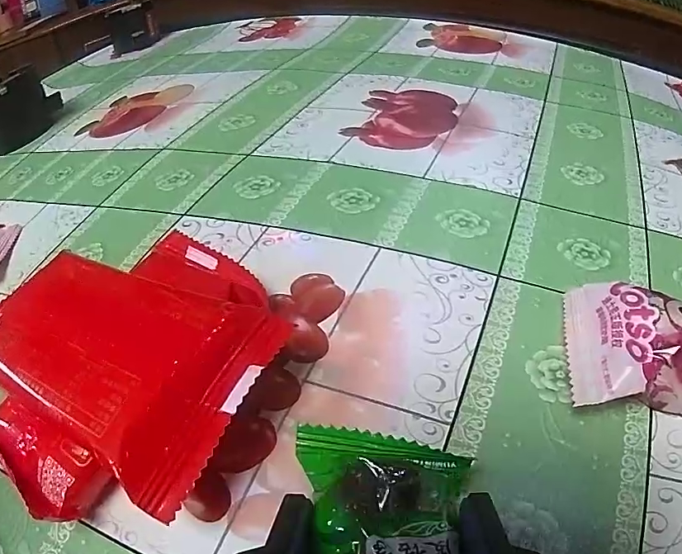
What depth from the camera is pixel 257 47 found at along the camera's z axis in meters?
0.45

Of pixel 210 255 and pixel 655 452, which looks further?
pixel 210 255

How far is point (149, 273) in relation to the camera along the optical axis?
18.0cm

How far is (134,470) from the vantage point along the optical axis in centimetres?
10.6

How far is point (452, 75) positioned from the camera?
0.35 meters

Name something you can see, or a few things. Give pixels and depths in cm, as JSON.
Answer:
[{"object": "pink packet", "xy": [651, 348], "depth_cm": 12.8}, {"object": "green snack packet", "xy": [389, 546], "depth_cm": 9.7}]

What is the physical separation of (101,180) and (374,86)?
0.19 m

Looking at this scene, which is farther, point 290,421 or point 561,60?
point 561,60

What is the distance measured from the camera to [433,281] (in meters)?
0.18

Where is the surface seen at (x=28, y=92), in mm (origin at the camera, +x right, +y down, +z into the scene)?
(-253, -163, 339)

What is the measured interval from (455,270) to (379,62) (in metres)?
0.25

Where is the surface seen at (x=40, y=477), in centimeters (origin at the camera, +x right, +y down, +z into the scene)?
(-8.8, 5.2, 11.9)

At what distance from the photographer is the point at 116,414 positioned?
11.3 centimetres

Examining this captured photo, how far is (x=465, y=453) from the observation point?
13.1cm

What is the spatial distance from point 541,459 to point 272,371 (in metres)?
0.09

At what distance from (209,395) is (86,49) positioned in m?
1.52

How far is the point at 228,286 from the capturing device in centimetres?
16.8

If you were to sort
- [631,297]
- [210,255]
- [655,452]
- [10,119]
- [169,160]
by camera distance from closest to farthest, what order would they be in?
[655,452] → [631,297] → [210,255] → [169,160] → [10,119]
